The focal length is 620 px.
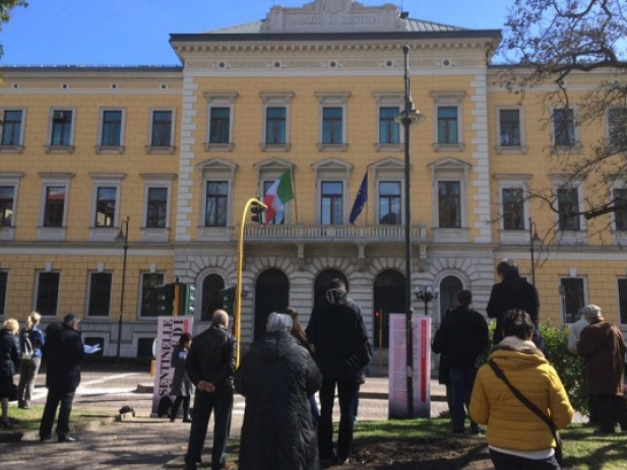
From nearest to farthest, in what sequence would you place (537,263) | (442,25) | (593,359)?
(593,359)
(537,263)
(442,25)

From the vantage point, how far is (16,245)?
31.3m

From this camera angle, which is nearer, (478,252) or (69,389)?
(69,389)

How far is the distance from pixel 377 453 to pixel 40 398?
12.0 metres

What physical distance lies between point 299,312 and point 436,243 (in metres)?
7.31

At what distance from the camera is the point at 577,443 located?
731 centimetres

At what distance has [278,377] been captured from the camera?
495 centimetres

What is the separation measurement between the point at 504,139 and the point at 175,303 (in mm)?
22197

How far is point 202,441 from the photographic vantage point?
6860 mm

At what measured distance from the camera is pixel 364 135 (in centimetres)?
3071

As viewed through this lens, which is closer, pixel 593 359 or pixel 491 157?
pixel 593 359

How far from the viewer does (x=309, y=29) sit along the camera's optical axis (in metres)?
31.9

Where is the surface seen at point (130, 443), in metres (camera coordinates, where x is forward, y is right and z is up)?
(9.20, -2.72, -3.10)

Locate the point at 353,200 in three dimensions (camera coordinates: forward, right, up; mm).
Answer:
(29948, 1931, 1685)

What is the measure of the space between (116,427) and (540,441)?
341 inches

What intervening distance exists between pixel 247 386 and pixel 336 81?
1095 inches

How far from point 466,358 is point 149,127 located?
2701cm

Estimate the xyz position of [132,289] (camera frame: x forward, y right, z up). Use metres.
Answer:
(30.65, -8.99, -2.73)

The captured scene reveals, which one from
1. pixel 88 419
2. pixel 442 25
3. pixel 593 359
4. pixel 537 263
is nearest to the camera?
pixel 593 359

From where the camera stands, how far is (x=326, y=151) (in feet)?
101

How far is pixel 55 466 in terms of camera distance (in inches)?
295

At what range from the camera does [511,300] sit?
24.6ft

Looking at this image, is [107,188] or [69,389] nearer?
[69,389]
